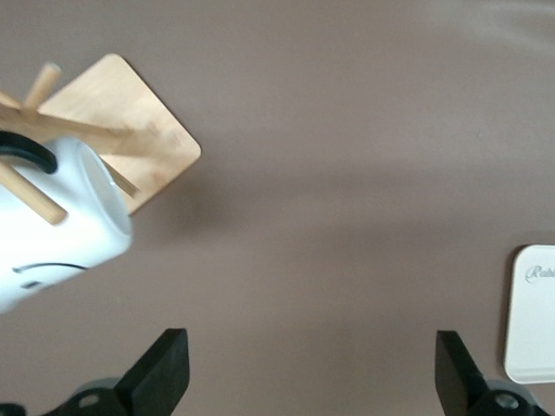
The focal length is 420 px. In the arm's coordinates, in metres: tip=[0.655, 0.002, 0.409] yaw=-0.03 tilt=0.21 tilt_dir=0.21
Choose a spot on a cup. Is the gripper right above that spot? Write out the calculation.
Cup: at (35, 254)
Spot straight below the gripper: (270, 229)
Error right in the picture ≈ -0.145 m
Error up in the picture ≈ 0.028 m (measured parallel to the ground, though from here the point appears below the landing spot)
Picture right, in the arm's axes = (cos(yaw), sin(yaw)) = (cos(-0.03), sin(-0.03)) = (1.000, -0.030)
Picture up, in the arm's axes = (-sin(yaw), cos(yaw)) = (0.030, 1.000)
Move = error right × picture right + error up × picture up = -0.145 × (1.000, -0.030) + 0.028 × (0.030, 1.000) = (-0.144, 0.032) m
Target = tip + move = (0.655, 0.002) + (-0.144, 0.032) = (0.511, 0.034) m
Distance to move = √((-0.144)² + 0.032²) = 0.148 m
Lined up (within 0.02 m)? 0.148 ≥ 0.02, so no
